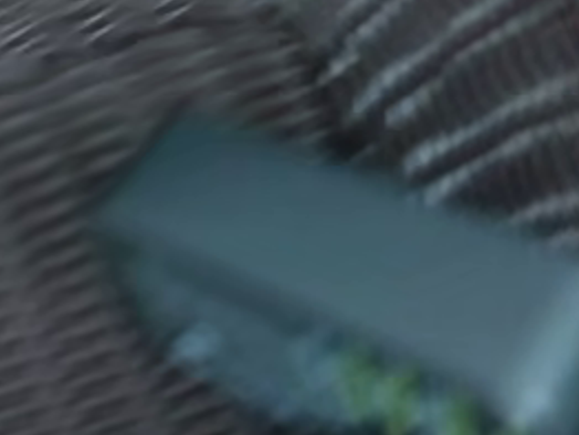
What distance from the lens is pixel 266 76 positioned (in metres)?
0.401

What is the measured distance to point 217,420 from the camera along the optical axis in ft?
1.230

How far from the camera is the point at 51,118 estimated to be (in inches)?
14.90

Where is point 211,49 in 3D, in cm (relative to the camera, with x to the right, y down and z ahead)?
(-2.3, -5.0, 39.9)

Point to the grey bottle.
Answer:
(379, 310)

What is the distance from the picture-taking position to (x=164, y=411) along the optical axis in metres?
0.371

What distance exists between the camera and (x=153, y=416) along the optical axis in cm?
37.0

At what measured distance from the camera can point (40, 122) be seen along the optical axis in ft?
1.238

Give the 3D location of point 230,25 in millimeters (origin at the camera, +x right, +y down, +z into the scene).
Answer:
(-17, -58, 403)

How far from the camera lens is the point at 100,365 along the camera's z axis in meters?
0.369

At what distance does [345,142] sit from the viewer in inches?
15.81
